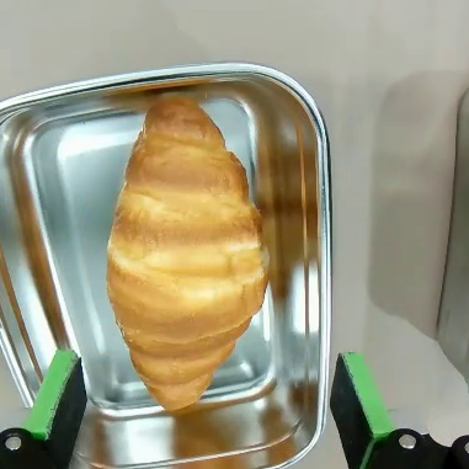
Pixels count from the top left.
Planning a pinch grasp: is the bread narrower than the 3 cm finger gap? Reply YES or NO.
NO
